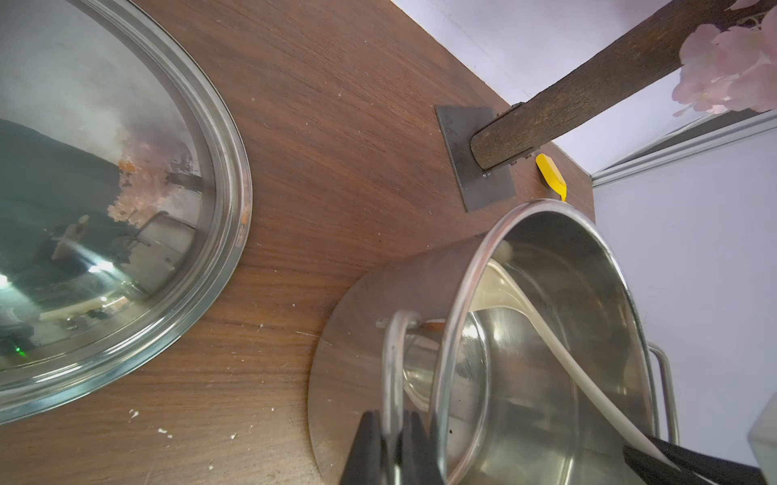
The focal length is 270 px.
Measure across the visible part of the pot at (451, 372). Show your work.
True span ≈ 28.3 cm
Edges: (319, 342), (646, 342)
Span in pixels = 646 - 319 = 327 px
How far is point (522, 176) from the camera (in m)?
0.51
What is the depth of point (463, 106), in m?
0.44
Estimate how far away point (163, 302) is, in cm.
18.7
